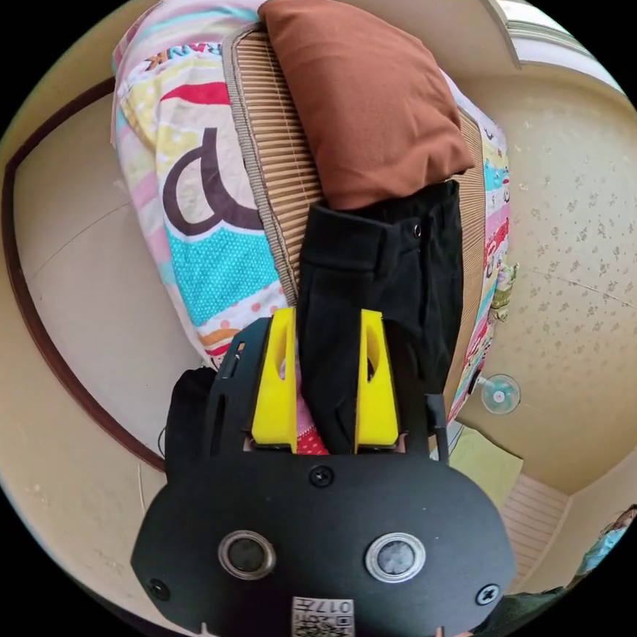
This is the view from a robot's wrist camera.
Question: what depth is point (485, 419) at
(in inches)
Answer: around 67.9 in

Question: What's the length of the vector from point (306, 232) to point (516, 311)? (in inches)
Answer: around 68.9 in

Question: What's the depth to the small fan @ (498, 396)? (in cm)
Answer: around 122.7 cm

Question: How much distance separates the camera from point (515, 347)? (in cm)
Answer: around 122.9 cm

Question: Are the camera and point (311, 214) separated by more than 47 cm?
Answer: no

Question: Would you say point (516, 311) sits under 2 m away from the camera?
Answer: yes

